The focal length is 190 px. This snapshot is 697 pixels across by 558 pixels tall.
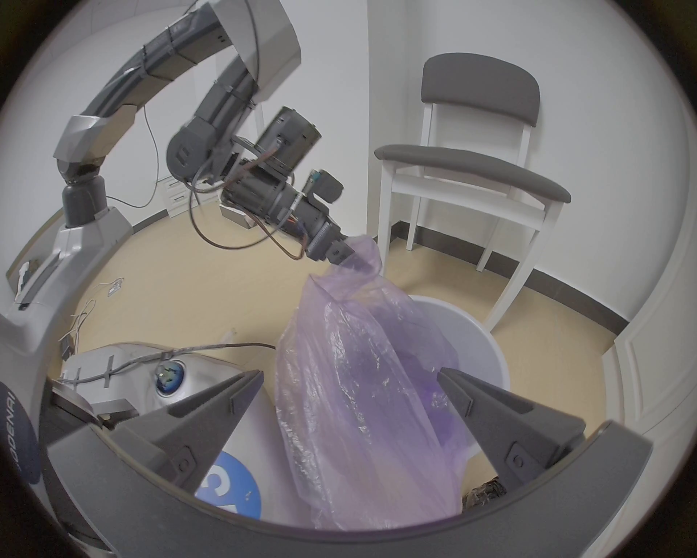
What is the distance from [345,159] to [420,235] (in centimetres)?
49.1

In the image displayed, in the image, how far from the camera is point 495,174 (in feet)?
0.766

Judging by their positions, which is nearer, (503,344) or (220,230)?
(503,344)

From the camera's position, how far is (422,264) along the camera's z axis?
755 mm

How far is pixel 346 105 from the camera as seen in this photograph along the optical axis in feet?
1.481

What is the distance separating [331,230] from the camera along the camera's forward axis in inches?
8.70

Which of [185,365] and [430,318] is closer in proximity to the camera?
[185,365]

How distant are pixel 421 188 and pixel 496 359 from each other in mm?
324

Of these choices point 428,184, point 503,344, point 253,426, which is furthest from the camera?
point 503,344

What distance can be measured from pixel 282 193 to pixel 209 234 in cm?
125.6

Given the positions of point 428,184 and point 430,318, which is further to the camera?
point 428,184

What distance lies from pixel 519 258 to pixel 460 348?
0.657m

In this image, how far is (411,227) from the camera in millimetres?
764

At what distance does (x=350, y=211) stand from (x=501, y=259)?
0.660m

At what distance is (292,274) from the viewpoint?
727mm

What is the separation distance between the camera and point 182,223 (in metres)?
1.318

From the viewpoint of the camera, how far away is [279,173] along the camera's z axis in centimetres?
18.3

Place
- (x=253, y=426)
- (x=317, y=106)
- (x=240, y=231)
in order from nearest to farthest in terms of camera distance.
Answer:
(x=253, y=426) → (x=317, y=106) → (x=240, y=231)

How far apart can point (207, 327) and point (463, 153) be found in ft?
2.671

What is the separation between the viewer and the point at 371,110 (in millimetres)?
433

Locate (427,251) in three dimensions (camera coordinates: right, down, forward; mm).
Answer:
(369, -132, 831)

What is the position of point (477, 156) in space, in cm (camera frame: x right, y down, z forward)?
(22.3, -21.3, 24.9)

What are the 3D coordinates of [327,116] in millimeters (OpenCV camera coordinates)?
(-71, -548, 510)
